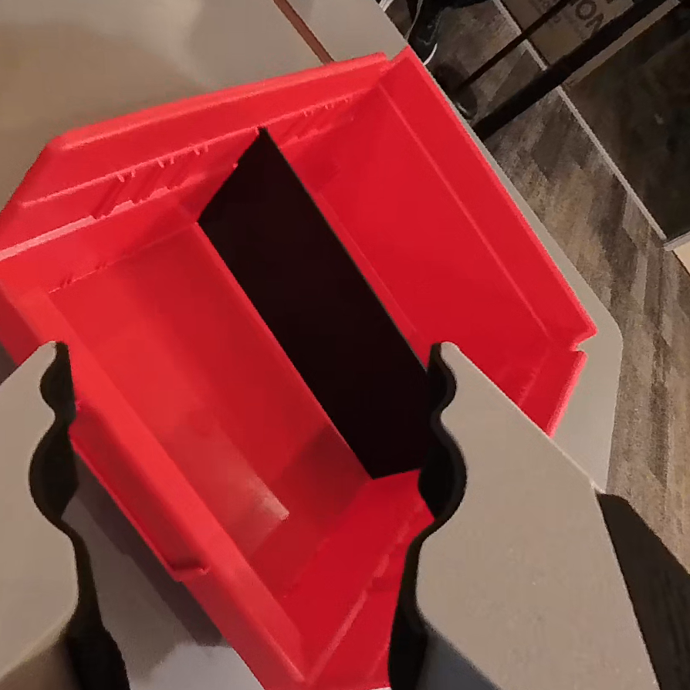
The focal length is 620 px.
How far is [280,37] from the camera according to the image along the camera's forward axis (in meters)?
0.514

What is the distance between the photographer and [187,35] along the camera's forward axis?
42.8 cm

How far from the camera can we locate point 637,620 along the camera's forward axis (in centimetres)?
7.5

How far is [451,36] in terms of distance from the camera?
2.977 m

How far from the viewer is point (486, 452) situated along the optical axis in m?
0.101

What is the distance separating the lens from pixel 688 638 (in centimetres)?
7.3

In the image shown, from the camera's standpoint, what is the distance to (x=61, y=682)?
2.48 inches

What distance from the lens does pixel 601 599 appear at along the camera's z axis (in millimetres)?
77

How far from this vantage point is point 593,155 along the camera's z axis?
3814 millimetres
